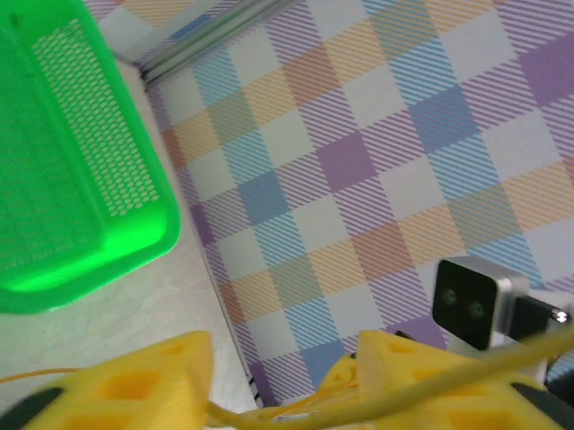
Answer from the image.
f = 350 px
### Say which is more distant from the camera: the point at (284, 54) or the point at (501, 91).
That's the point at (284, 54).

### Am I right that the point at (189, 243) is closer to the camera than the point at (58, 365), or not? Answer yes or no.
no

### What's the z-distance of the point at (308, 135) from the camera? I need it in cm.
66.1 centimeters or so.

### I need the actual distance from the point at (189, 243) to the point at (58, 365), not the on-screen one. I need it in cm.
Best guess: 30.1 centimeters.

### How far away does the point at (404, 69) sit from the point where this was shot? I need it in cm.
About 60.0 centimeters from the camera.

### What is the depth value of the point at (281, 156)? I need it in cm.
The point at (281, 156) sits about 67.9 centimeters away.

